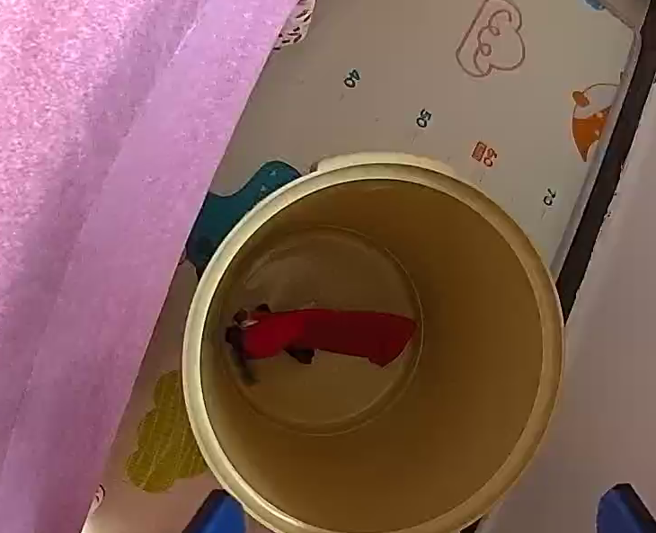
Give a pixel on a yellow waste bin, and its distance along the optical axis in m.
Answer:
(492, 328), 0.491 m

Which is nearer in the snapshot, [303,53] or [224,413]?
[224,413]

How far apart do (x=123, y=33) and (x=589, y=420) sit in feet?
1.901

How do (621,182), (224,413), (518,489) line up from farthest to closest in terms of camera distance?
1. (621,182)
2. (518,489)
3. (224,413)

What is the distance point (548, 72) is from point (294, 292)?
18.48 inches

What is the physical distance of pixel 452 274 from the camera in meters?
0.543

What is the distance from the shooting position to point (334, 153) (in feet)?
2.131

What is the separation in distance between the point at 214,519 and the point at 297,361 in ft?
1.718

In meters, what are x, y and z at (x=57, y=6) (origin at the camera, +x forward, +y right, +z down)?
(0.116, -0.070, -0.067)

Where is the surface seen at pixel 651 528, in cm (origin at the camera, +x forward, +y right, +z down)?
(8.1, 5.9, 4.7)

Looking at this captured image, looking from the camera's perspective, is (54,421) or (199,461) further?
(199,461)

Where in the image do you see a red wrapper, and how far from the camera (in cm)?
(343, 333), 61.9 cm

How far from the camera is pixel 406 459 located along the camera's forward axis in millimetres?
511

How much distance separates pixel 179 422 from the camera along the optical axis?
606 millimetres

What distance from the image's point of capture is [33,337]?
16.0 centimetres

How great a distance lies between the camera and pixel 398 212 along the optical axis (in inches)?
20.23

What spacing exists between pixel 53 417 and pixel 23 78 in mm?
146

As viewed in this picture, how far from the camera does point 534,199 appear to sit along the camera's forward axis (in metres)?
0.700

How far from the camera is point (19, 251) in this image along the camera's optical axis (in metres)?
0.128
